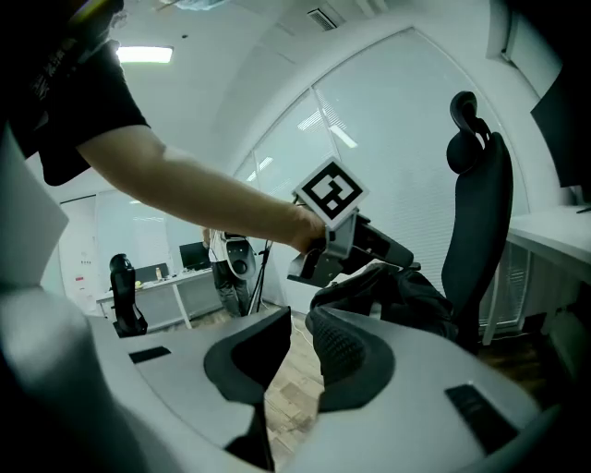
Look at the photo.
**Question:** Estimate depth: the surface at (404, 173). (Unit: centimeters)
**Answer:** 75.7 centimeters

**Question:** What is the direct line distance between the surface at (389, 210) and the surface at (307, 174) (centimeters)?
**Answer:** 85.1 centimeters

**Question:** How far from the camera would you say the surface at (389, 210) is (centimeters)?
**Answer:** 87.7 centimeters

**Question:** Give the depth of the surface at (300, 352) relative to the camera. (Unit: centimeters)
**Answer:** 110.0 centimeters

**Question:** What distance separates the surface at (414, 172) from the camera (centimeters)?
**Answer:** 71.2 centimeters

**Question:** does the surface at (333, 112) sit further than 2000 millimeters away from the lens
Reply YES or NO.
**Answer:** NO

